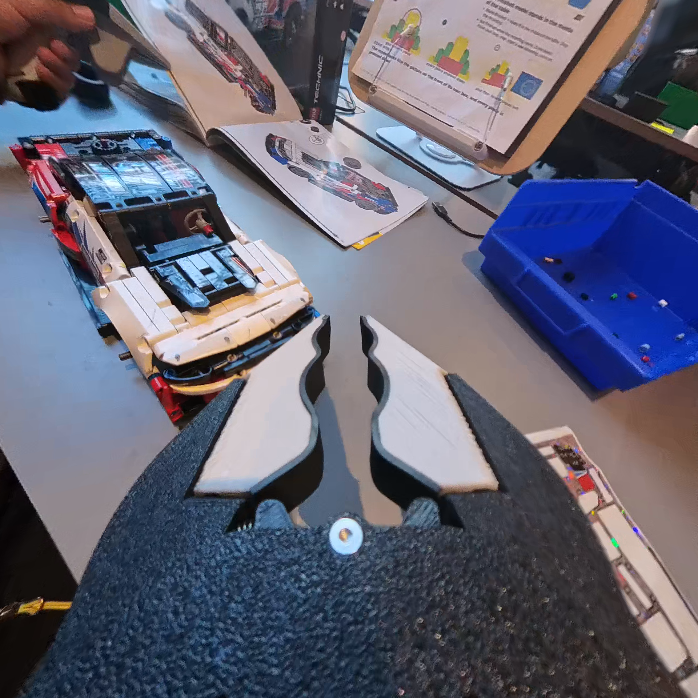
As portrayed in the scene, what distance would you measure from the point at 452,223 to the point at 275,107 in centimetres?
32.9

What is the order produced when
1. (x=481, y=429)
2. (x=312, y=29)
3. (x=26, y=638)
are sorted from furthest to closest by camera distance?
(x=312, y=29) → (x=26, y=638) → (x=481, y=429)

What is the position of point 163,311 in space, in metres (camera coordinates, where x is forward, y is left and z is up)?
(0.179, 0.114, 0.023)

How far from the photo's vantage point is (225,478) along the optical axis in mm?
65

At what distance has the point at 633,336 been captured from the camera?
1.167 feet

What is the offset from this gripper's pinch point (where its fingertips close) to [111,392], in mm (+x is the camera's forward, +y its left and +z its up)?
(36, 153, -42)

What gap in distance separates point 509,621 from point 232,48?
62.6 centimetres

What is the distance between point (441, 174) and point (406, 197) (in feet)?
0.446

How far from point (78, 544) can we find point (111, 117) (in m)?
0.493

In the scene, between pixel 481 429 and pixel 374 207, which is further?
pixel 374 207

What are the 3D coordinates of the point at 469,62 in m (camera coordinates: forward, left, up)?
(0.414, -0.171, 0.405)

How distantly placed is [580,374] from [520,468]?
0.997 ft

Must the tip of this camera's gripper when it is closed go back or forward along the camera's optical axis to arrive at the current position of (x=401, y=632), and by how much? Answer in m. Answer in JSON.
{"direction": "back", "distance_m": 0.112}

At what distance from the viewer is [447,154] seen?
1.849 feet

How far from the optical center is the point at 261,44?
48.8cm

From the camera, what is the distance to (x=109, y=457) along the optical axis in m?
0.168

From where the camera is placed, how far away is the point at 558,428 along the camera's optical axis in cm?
25.4

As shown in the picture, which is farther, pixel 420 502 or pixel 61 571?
pixel 61 571

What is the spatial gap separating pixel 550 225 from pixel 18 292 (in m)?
0.533

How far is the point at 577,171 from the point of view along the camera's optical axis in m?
1.679

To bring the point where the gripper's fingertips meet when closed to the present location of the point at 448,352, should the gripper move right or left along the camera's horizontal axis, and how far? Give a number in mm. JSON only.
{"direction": "right", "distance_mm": 95}

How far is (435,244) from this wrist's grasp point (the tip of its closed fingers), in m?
0.285

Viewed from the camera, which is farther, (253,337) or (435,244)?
(435,244)

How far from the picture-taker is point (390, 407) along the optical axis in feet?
0.275

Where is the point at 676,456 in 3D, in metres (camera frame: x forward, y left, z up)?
(0.266, -0.298, -0.097)

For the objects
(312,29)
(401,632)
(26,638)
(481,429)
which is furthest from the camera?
(312,29)

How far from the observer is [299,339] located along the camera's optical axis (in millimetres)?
115
